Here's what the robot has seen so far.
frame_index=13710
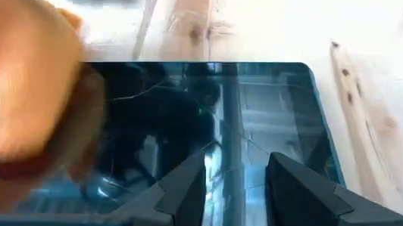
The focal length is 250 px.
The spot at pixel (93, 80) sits 0.152 metres from the camera.
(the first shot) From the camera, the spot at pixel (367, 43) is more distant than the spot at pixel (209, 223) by 0.061 metres.
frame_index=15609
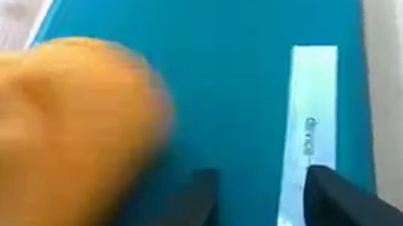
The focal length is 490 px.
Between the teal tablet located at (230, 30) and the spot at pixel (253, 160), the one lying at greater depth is the teal tablet located at (230, 30).
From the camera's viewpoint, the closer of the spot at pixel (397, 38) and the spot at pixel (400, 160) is the spot at pixel (400, 160).
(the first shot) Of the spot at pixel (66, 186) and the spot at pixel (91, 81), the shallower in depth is the spot at pixel (66, 186).
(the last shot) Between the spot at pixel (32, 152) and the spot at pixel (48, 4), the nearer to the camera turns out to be the spot at pixel (32, 152).
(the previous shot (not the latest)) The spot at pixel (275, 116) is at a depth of 0.132 metres.
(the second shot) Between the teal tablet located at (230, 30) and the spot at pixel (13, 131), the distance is 0.074 metres.
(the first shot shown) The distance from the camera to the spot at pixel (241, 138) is 0.126 metres.
